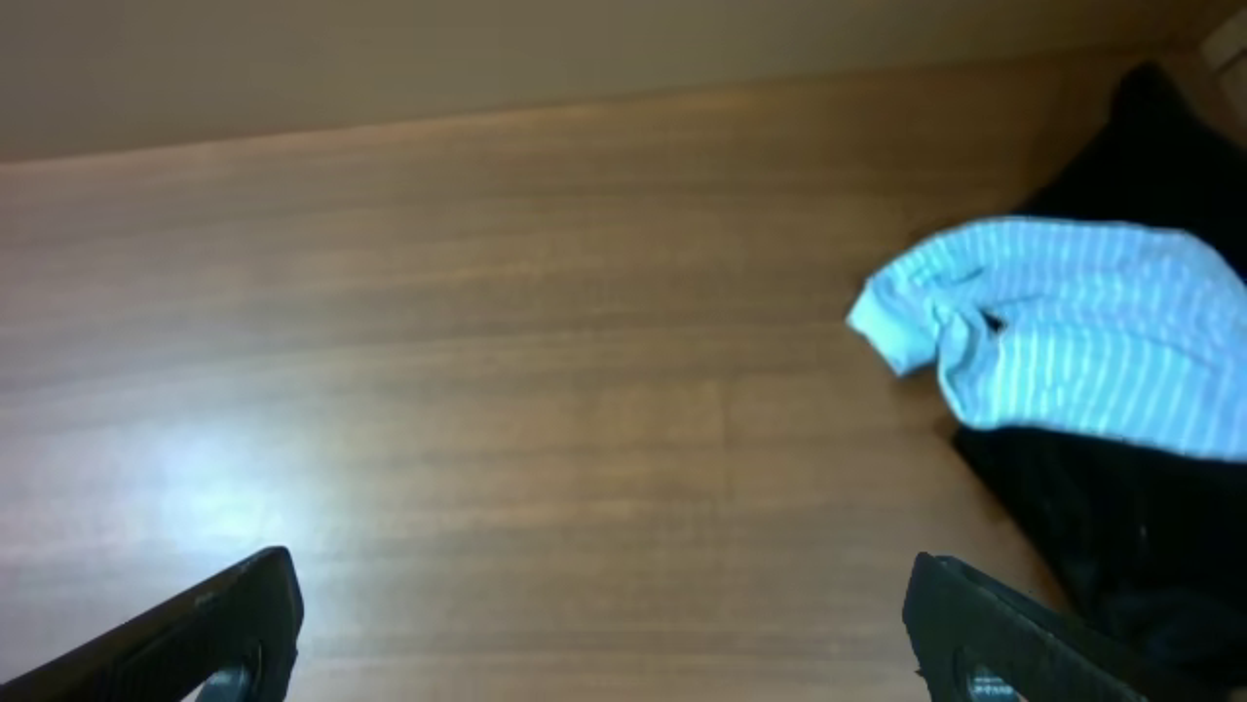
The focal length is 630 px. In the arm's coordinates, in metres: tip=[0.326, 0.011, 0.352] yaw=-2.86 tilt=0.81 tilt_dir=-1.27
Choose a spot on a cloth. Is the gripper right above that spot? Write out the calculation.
Cloth: pixel (1111, 361)
Going straight down, the gripper lands at: (631, 601)
Gap right in the picture ≈ 0.298 m
Gap up in the picture ≈ 0.139 m
Picture right, in the arm's axes = (cos(yaw), sin(yaw)) = (cos(-2.86), sin(-2.86)) = (-0.961, -0.278)
Picture up, in the arm's axes = (-sin(yaw), cos(yaw)) = (0.278, -0.961)
Move = gap right × picture right + gap up × picture up = 0.298 × (-0.961, -0.278) + 0.139 × (0.278, -0.961) = (-0.248, -0.216) m
Goal = tip + move = (0.326, 0.011) + (-0.248, -0.216) = (0.078, -0.205) m
Distance to move = √((-0.248)² + (-0.216)²) = 0.329 m
Lined up (within 0.02 m)? 0.329 ≥ 0.02, so no
